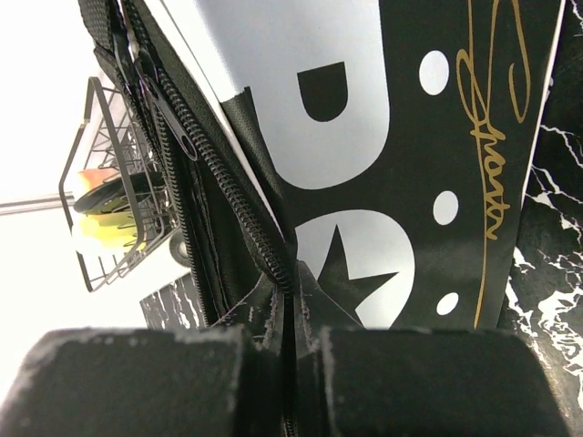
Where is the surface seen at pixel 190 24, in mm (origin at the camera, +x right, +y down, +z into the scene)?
(-30, -56, 100)

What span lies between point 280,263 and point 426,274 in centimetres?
12.3

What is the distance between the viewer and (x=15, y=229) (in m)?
0.808

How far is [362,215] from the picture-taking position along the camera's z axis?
0.544 ft

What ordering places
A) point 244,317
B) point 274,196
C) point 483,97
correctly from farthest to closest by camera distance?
point 483,97
point 274,196
point 244,317

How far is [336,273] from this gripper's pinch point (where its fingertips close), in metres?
0.027

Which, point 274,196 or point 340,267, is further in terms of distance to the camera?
point 340,267

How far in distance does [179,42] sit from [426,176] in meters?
0.130

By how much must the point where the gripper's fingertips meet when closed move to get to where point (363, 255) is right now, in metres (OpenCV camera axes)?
(0.034, -0.004, 0.023)

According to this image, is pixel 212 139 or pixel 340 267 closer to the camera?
pixel 212 139

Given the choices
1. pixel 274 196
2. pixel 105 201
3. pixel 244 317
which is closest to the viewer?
pixel 244 317

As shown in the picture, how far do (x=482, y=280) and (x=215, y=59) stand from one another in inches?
8.45

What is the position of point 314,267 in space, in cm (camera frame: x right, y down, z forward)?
(0.9, 2.0, 15.7)

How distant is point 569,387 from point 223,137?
0.926 ft

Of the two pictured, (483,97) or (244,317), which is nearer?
(244,317)

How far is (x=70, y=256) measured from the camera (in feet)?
2.815

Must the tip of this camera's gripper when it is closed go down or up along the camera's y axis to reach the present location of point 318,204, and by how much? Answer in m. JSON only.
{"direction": "up", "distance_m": 0.027}

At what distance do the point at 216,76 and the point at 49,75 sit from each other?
573 mm

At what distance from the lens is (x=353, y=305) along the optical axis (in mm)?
174

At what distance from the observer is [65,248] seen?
2.806 feet

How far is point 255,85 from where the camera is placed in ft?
0.383

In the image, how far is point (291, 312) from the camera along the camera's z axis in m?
0.091

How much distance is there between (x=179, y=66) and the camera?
3.88 inches

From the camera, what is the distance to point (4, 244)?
2.584 ft

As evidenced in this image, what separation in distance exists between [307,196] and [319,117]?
3.1 cm

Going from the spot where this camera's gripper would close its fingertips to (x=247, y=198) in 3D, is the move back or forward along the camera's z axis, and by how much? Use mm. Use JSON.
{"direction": "back", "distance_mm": 44}

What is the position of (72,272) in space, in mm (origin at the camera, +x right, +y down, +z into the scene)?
(-534, 121, 848)
